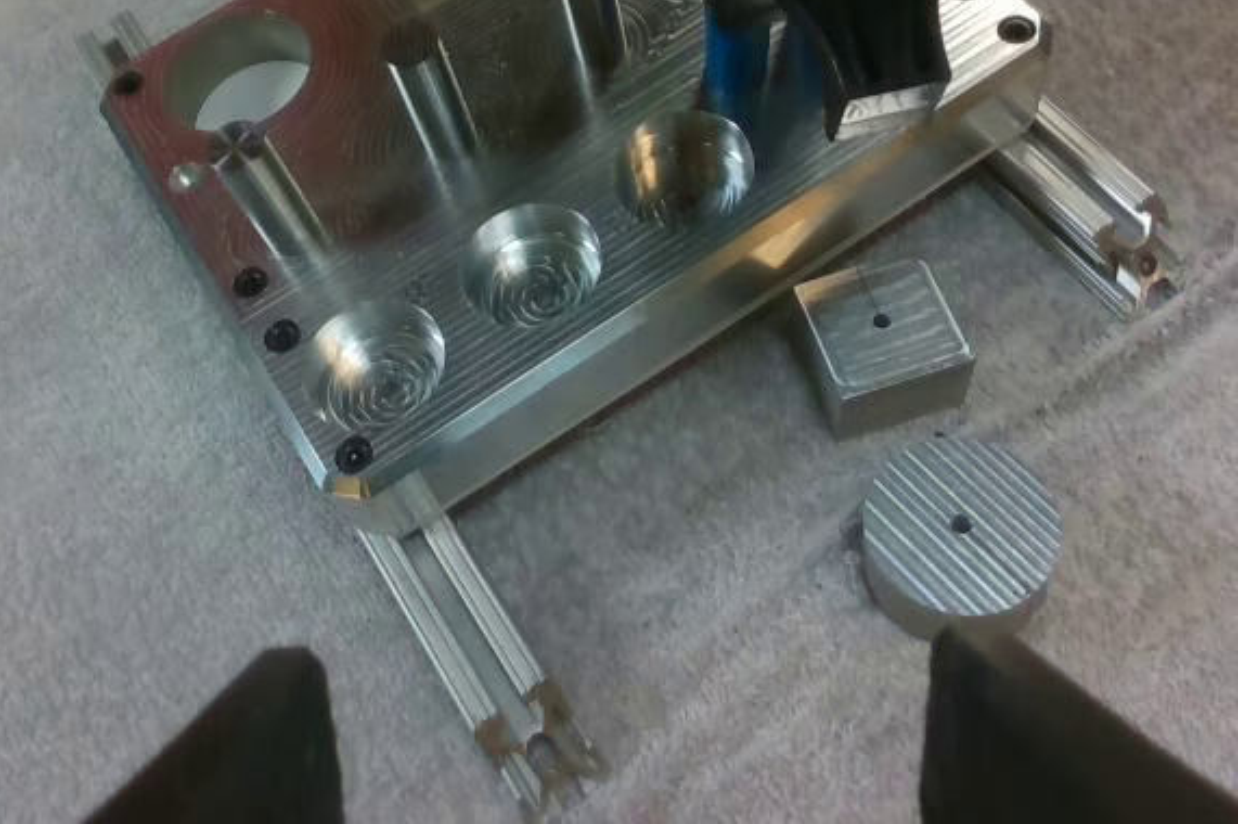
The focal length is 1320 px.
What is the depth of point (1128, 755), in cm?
7.8
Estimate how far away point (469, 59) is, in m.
0.412
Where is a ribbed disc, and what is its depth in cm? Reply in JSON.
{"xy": [961, 525], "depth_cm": 34.5}
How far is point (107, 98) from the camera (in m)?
0.430
